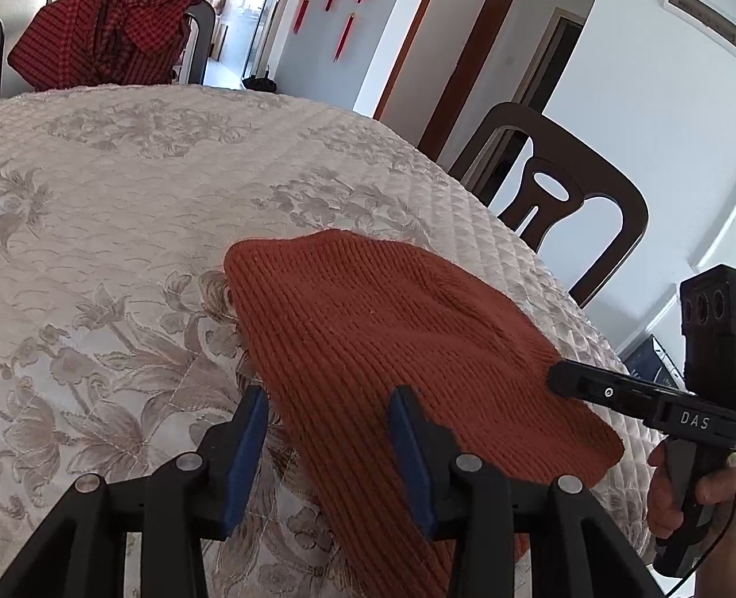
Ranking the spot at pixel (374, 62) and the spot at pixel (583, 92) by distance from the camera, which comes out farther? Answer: The more distant is the spot at pixel (374, 62).
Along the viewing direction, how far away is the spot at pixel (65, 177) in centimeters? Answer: About 20.1 cm from the camera.
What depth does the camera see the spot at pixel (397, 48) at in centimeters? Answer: About 185.6 cm.
